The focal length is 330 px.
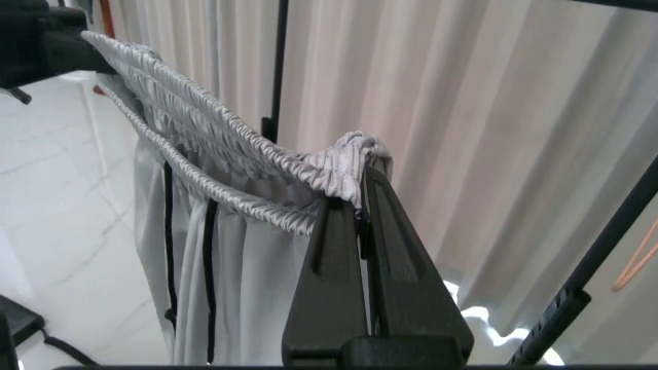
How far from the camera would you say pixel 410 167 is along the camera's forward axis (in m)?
1.381

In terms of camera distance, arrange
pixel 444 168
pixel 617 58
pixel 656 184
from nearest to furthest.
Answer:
pixel 656 184 < pixel 617 58 < pixel 444 168

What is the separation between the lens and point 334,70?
1527 mm

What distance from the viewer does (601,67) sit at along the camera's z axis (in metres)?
0.881

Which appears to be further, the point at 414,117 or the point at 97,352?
the point at 414,117

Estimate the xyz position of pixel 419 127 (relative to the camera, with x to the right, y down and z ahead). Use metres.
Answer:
(0.368, -0.226, 1.312)

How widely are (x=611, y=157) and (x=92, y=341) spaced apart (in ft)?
5.446

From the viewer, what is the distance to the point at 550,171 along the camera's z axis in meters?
1.036

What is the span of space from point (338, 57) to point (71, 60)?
1.304m

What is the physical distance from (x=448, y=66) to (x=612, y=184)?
24.35 inches

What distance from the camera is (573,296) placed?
0.484m

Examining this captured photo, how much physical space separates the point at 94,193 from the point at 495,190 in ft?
6.165

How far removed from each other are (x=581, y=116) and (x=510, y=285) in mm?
634

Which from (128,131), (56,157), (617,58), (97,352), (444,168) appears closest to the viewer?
(617,58)

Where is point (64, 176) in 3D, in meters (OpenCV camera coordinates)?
(-1.430, -0.050, 1.801)

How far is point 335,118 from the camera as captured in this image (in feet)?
5.172

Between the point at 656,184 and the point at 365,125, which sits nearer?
the point at 656,184

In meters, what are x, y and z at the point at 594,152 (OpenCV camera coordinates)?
(0.771, -0.094, 0.945)

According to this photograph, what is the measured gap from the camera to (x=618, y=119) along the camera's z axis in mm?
890

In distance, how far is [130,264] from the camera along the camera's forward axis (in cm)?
134.3

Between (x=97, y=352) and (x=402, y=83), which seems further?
(x=402, y=83)

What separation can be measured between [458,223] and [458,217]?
0.027 meters

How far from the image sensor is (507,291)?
1234 millimetres
